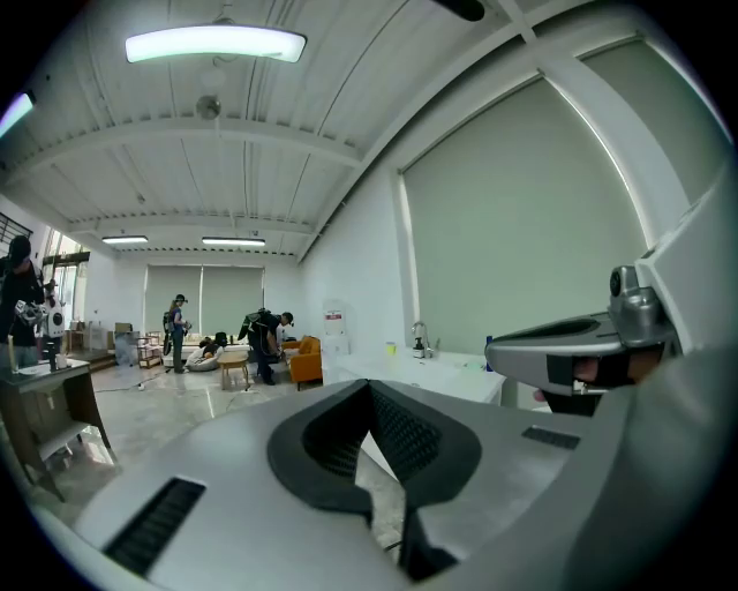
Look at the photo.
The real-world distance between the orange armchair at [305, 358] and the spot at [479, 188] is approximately 2.78 m.
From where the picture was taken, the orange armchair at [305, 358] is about 2.41 m away.
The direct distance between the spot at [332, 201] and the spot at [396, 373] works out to 2.37 m.
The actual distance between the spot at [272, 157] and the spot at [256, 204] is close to 1.05 m.
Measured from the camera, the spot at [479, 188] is 0.98 m away.
